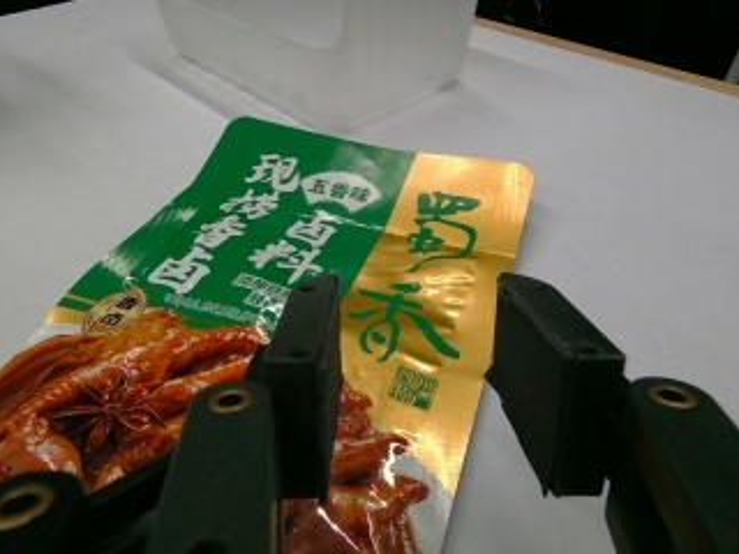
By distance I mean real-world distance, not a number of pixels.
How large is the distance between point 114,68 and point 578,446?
0.429 meters

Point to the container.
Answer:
(326, 45)

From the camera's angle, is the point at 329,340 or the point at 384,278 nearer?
the point at 329,340

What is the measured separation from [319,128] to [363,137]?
0.029m

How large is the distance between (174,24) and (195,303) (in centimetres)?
28.2

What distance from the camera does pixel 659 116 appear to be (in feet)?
1.027

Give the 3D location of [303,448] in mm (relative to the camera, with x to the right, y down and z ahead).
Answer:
(-10, 26, 75)

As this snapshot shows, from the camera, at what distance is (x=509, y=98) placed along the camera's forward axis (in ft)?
1.099

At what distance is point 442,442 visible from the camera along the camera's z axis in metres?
0.153

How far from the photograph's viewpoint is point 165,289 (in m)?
0.195

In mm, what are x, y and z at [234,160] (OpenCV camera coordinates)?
(-70, -60, 261)

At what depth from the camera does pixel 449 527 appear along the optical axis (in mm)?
138

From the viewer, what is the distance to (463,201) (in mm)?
229

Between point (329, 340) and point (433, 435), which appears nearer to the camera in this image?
point (329, 340)

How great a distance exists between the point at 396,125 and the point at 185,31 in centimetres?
18.2

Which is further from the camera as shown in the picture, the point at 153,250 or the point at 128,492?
the point at 153,250

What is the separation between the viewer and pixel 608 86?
0.347 m

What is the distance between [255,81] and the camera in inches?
13.00
